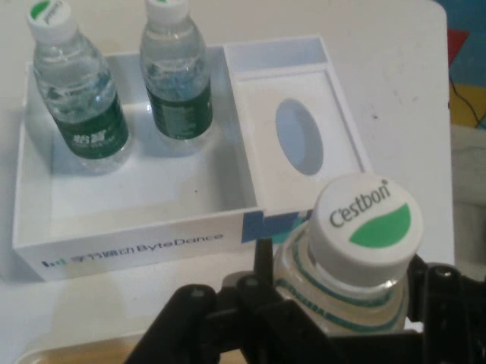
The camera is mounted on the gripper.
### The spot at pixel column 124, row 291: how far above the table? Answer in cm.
0.0 cm

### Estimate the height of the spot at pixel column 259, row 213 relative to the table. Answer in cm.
7.3 cm

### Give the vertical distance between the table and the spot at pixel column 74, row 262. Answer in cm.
3.4 cm

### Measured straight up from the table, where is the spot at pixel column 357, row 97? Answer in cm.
0.0 cm

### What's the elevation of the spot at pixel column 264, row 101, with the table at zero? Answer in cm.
7.3 cm

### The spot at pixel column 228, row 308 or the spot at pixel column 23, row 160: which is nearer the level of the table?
The spot at pixel column 23, row 160

